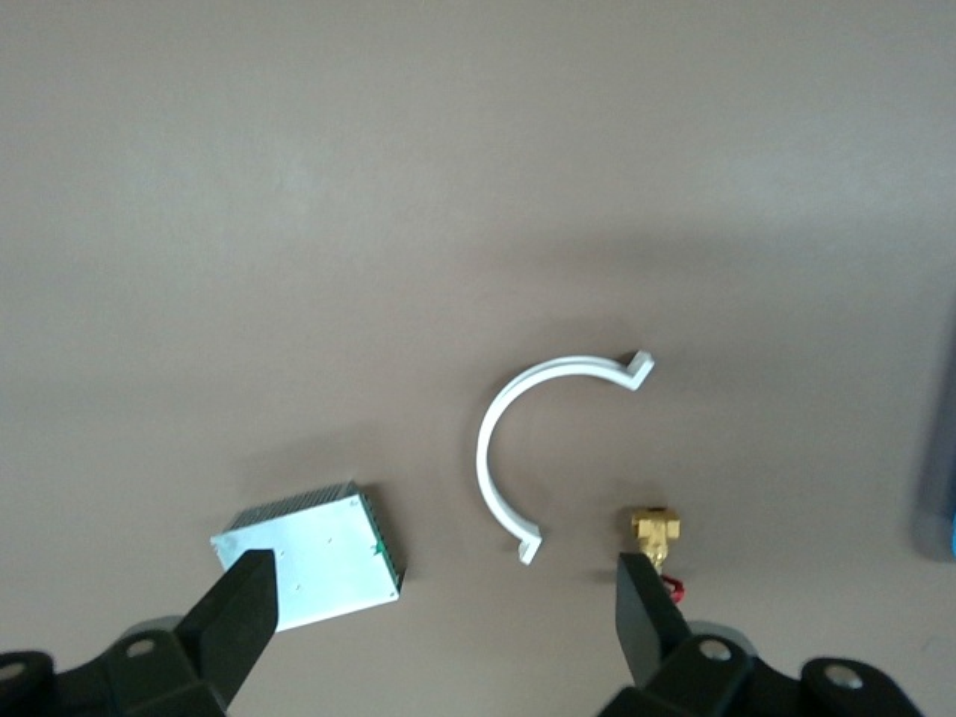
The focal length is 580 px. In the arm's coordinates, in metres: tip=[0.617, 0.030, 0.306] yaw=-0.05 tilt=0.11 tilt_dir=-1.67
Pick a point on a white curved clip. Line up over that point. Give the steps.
White curved clip: pixel (632, 374)
Spot straight below the gripper: (472, 365)
Gap right in the image ≈ 0.124 m
Gap up in the image ≈ -0.006 m
Image right, in the arm's axes = (cos(yaw), sin(yaw)) = (cos(-0.05), sin(-0.05)) = (0.999, -0.050)
Image up, in the arm's axes = (-sin(yaw), cos(yaw)) = (0.050, 0.999)
Move = gap right × image right + gap up × image up = 0.124 × (0.999, -0.050) + (-0.006) × (0.050, 0.999) = (0.124, -0.012) m
Target = tip + move = (0.617, 0.030) + (0.124, -0.012) = (0.741, 0.018) m
Length of the move = √(0.124² + (-0.012)²) = 0.125 m
Lined up already (within 0.02 m)? 0.125 ≥ 0.02, so no
